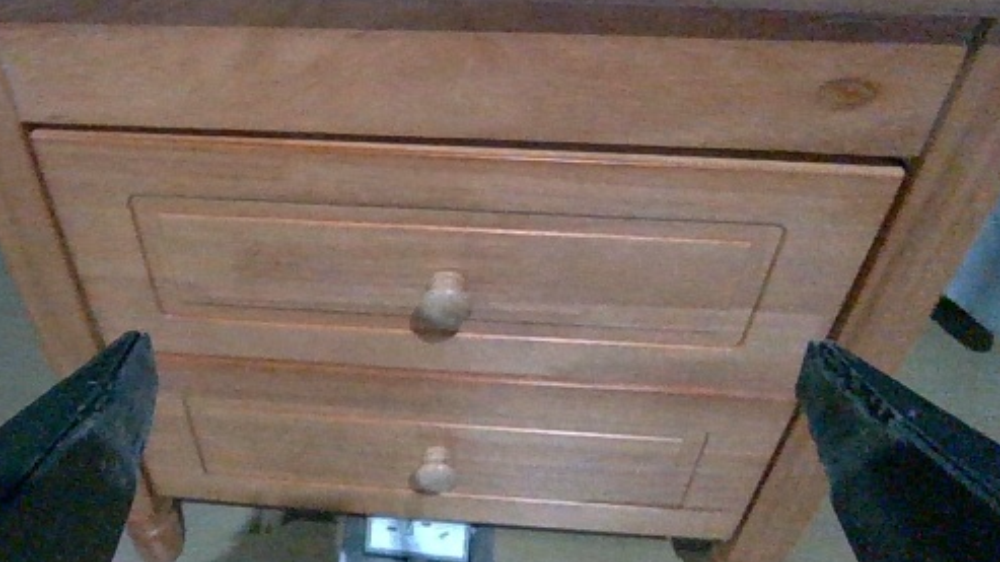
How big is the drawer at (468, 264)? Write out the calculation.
True size ≈ 36.5 cm
Edges: (69, 247), (849, 282)
Apparent size = √((849 - 69)² + (282 - 247)²) = 781 px
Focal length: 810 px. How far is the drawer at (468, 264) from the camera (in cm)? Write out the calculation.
Distance from the camera = focal length × true size / apparent size = 810 × 36.5 / 781 = 37.9 cm
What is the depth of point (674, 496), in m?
0.48
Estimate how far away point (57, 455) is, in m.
0.08
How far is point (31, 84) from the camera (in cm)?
33.4
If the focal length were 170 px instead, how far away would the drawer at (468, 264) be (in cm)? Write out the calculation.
Distance from the camera = focal length × true size / apparent size = 170 × 36.5 / 781 = 7.9 cm
